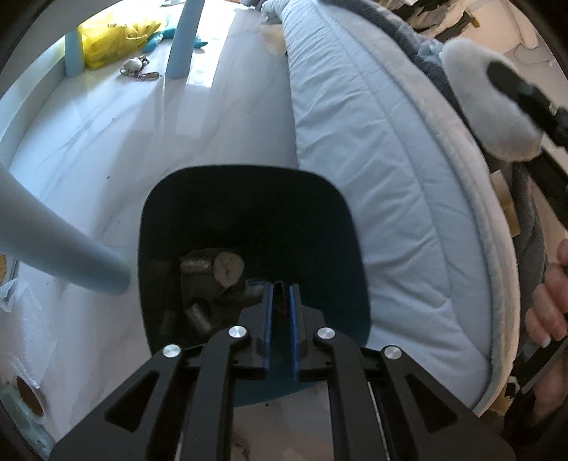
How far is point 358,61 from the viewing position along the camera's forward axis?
263 millimetres

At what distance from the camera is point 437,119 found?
0.18m

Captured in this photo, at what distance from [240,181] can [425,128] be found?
8.68 inches

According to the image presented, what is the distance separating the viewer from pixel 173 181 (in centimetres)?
18.0

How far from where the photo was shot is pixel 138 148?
0.42 m

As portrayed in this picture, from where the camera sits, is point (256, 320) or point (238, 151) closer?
point (256, 320)

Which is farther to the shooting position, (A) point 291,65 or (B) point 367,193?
(A) point 291,65

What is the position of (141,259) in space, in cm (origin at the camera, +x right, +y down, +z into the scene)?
(-11.3, 1.9, 14.7)

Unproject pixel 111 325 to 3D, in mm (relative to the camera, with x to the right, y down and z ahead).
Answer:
(-347, 182, 314)

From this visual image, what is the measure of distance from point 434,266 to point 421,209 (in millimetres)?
59

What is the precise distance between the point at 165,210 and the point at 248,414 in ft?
1.53

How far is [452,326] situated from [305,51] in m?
0.60

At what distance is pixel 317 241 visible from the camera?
30.6 centimetres

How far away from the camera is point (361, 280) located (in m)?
0.24

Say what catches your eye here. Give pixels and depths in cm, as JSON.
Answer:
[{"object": "glossy tiled floor", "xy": [106, 148], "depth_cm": 38.2}, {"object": "dark bin", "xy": [249, 220], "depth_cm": 34.6}]

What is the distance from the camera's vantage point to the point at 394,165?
211 millimetres

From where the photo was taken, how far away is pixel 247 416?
366 millimetres
